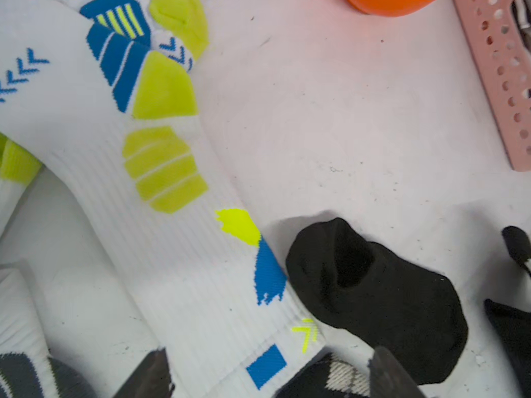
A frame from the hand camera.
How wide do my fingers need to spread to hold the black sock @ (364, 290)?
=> 6.3 centimetres.
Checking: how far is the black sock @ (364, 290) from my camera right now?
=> 22.2 centimetres.
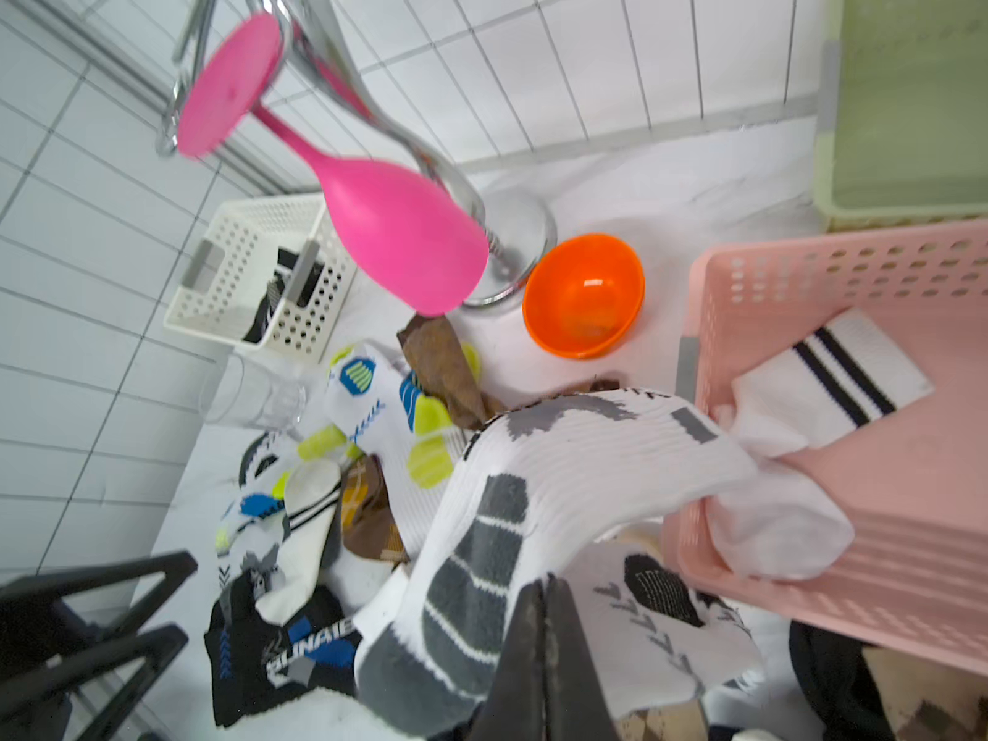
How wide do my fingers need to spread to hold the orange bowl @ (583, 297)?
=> 10.0 centimetres.
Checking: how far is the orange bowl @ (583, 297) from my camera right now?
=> 39.8 centimetres.
